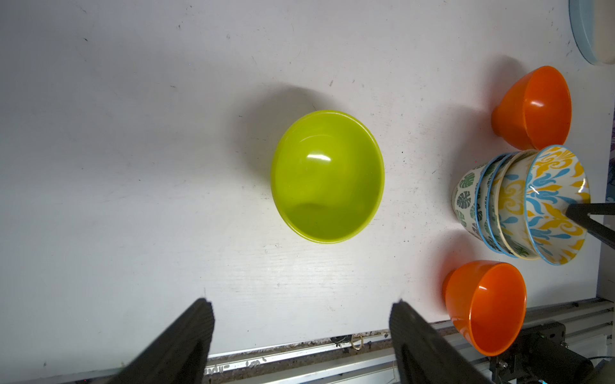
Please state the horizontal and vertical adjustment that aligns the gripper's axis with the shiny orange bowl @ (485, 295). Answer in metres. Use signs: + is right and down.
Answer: (+0.262, +0.182)
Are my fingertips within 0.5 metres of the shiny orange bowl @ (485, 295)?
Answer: Yes.
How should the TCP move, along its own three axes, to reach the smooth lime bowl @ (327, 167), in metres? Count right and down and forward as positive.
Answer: (+0.026, +0.000, +0.159)
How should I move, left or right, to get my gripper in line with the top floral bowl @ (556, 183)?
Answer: right
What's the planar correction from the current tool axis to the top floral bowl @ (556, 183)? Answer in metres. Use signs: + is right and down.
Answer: (+0.304, +0.024)
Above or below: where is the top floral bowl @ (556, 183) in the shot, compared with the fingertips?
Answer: Above.
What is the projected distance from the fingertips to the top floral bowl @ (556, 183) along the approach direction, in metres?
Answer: 0.171
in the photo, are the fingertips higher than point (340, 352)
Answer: Yes.
